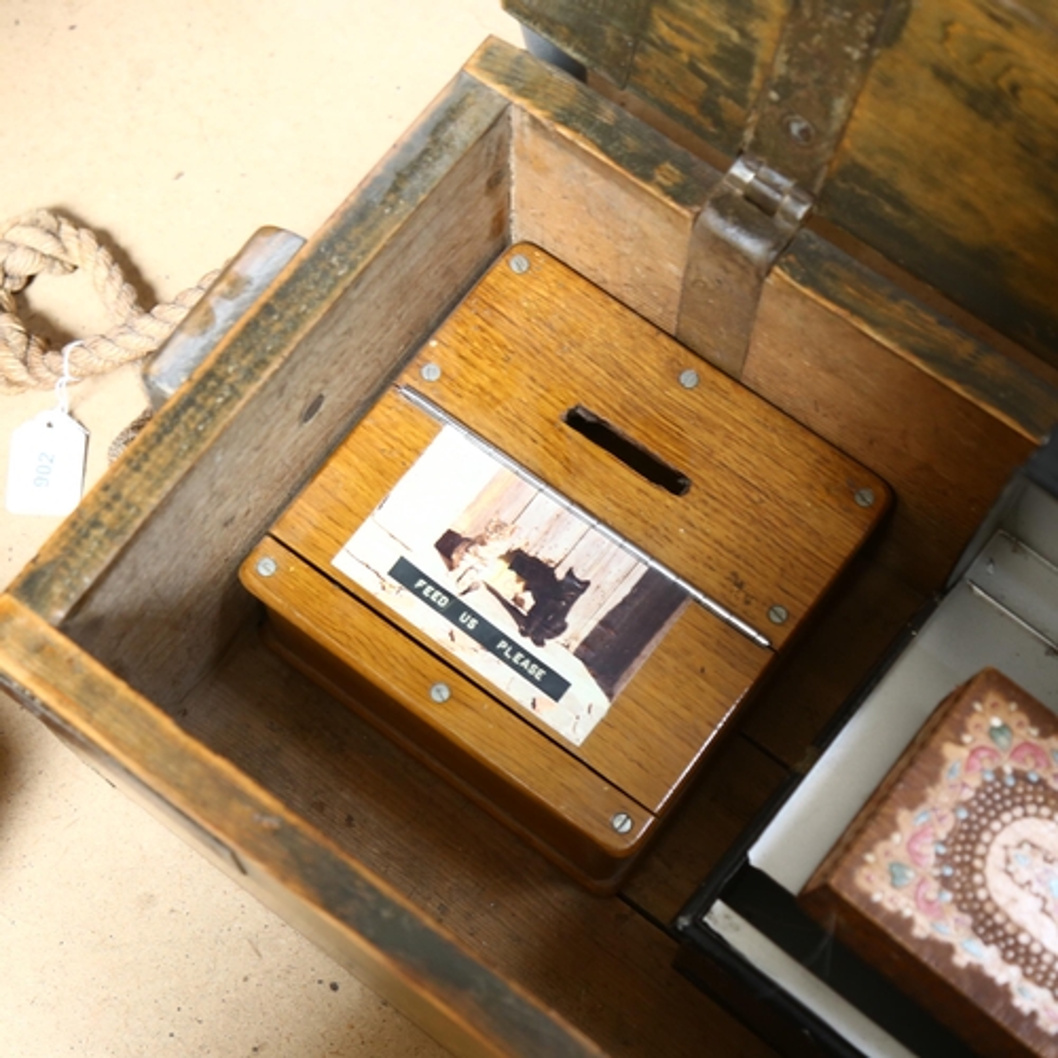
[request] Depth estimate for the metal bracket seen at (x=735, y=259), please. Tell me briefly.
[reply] Close to 89.3 cm.
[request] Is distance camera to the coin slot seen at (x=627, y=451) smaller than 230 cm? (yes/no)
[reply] yes
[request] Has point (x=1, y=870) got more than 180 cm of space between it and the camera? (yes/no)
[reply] no
